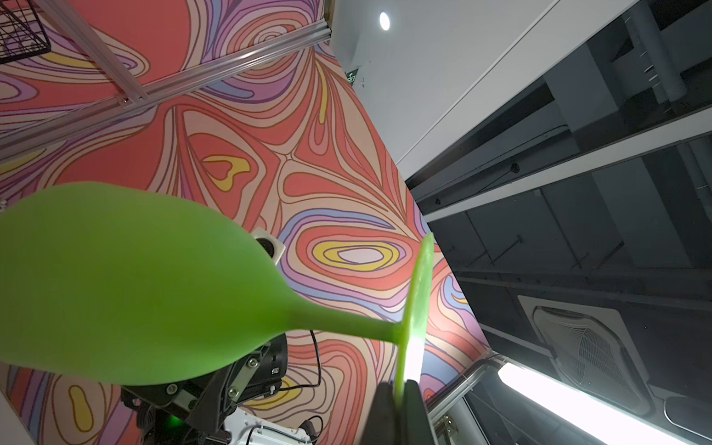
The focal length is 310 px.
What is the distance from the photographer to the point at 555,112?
6.629ft

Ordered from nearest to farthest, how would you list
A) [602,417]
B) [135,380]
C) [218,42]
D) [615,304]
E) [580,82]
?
[135,380] → [602,417] → [218,42] → [580,82] → [615,304]

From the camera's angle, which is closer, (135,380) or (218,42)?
(135,380)

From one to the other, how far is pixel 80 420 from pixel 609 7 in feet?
6.689

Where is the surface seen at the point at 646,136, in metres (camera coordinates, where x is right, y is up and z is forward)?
(1.225, 0.339, 1.169)

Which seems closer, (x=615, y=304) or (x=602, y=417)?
(x=602, y=417)

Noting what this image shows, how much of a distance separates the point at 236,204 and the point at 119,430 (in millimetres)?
515

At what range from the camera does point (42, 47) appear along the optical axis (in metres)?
0.383

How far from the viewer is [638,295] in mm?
1735

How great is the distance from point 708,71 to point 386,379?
76.50 inches

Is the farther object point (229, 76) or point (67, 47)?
point (229, 76)

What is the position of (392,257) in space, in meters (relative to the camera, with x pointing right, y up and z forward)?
(0.107, -0.092, 0.853)

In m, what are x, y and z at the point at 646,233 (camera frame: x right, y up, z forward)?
(1.721, -0.058, 1.641)

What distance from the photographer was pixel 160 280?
0.117 m

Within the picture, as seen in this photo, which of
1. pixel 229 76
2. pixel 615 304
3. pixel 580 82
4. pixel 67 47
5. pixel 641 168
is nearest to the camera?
pixel 67 47

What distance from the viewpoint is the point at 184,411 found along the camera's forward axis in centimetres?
21.9

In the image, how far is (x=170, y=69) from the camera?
0.780m

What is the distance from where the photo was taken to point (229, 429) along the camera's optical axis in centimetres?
36.9

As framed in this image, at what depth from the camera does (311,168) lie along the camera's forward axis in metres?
0.848

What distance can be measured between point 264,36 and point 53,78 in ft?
1.414

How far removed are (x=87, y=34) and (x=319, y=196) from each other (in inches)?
19.65

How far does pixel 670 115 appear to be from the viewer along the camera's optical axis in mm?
1203

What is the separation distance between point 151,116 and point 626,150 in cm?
177.2
